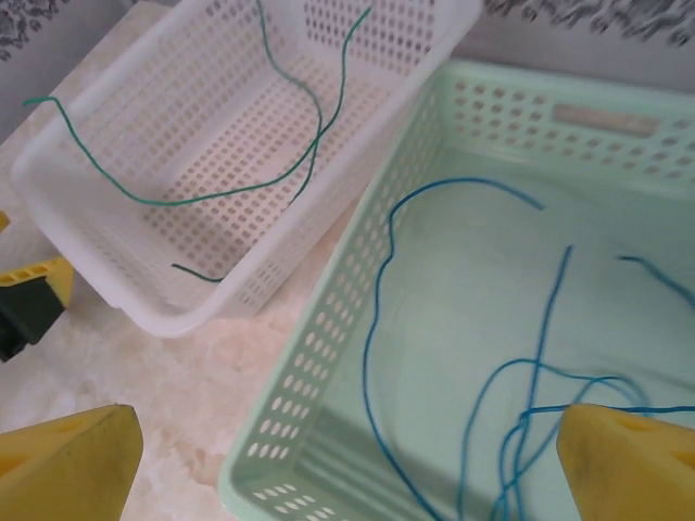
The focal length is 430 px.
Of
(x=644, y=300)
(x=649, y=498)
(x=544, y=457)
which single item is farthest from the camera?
(x=644, y=300)

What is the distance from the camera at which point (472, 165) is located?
0.370 meters

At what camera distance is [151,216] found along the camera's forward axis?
0.432 meters

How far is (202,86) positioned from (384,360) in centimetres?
31.8

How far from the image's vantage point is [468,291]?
1.081ft

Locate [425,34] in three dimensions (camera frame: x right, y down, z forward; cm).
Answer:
(6.7, -20.1, 37.0)

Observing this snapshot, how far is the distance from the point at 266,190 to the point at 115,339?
0.641 feet

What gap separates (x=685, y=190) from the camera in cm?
30.0

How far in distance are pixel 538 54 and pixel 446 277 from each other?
0.824 ft

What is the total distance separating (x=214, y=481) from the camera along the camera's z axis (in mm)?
316

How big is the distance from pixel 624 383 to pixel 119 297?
0.334 meters

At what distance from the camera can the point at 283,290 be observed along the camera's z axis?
366 millimetres

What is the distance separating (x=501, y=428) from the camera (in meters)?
0.285

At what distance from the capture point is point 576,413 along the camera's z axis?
0.088m

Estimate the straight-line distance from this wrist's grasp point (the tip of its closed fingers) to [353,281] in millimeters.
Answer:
215

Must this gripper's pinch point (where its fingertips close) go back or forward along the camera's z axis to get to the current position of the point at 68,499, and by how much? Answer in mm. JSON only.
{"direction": "back", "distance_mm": 21}

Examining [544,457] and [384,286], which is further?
[384,286]

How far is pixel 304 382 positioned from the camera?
28.6 cm

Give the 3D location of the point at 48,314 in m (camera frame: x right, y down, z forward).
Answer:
(-0.236, 0.039, 0.333)

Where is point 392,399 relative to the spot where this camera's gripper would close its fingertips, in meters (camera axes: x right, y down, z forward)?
(0.032, 0.062, 0.216)

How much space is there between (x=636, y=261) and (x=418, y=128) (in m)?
0.187

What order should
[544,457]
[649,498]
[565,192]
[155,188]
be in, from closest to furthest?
[649,498] < [544,457] < [565,192] < [155,188]

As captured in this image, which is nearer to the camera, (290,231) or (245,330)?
(290,231)

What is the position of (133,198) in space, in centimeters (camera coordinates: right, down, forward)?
(-21.8, -6.8, 43.2)

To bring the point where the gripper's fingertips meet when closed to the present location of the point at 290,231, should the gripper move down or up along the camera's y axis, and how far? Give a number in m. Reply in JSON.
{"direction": "up", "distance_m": 0.057}

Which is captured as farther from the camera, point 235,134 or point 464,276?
point 235,134

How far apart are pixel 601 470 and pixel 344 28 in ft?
1.508
